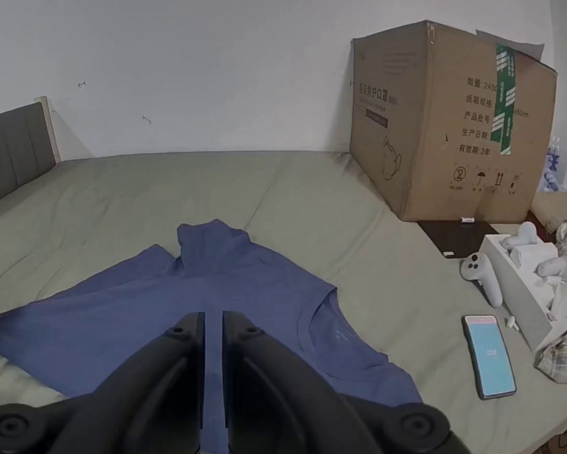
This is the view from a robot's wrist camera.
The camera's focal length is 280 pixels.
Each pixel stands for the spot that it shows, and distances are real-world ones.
Straight-line distance, the spot at pixel column 156, row 184 to the spot at pixel column 88, row 210: 24.7 centimeters.
The camera's distance to the spot at pixel column 156, row 184 comes out to 84.1 centimeters.
The distance between the lens and the spot at pixel column 236, row 109 is 110.4 centimeters.
The spot at pixel column 263, row 132 sits 116.5 centimeters from the camera.
Measured from the camera, the farther of the spot at pixel column 400, row 69 and the spot at pixel column 215, row 129 is the spot at pixel column 215, row 129.
Of the spot at pixel column 88, row 210 and the spot at pixel column 72, row 356, the shallower in depth is the spot at pixel column 72, row 356.
